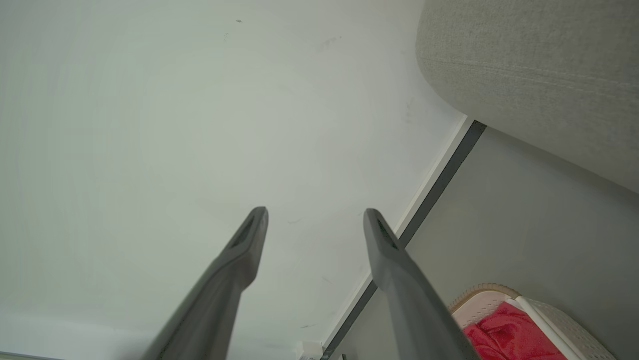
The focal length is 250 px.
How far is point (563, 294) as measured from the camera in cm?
37.5

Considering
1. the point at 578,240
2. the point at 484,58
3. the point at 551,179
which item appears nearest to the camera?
the point at 484,58

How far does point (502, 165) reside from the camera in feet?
1.74

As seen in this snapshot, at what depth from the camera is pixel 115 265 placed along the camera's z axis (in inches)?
27.33

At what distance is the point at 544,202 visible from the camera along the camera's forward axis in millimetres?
434

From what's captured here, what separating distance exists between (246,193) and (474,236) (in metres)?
0.56

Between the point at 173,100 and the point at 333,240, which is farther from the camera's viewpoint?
the point at 333,240

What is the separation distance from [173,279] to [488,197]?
2.930 feet

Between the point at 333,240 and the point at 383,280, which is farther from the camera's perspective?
the point at 333,240

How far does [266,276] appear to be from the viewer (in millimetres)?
780

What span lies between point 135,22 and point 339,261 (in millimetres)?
744

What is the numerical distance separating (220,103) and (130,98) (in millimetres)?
176

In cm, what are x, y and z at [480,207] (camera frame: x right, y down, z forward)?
(38.0, 1.9, 56.0)

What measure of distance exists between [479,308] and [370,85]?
46.7 centimetres

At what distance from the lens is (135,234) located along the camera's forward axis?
0.65 meters

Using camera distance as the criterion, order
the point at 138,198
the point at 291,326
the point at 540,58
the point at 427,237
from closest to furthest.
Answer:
the point at 540,58 < the point at 138,198 < the point at 427,237 < the point at 291,326

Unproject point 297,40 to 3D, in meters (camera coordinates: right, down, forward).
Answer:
(-0.039, -0.301, 0.459)

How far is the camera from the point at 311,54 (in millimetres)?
474

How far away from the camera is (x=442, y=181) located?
658 mm

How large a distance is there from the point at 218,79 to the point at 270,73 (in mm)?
103

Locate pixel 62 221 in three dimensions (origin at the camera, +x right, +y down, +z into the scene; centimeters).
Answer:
(-65.5, 5.6, 59.9)

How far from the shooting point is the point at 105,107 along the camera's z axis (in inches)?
18.94

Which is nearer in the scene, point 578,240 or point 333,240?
point 578,240
